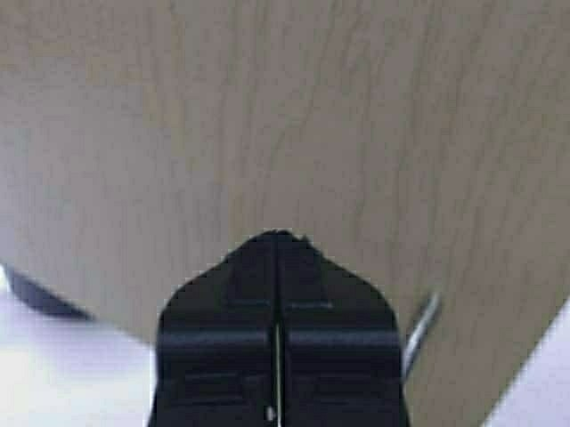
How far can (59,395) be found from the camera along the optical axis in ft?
2.20

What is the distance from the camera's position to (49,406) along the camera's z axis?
659mm

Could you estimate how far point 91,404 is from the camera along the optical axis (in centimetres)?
66.5

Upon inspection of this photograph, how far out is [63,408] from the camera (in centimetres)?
65.8

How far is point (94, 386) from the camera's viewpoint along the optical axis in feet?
2.23

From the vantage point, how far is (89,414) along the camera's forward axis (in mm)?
655
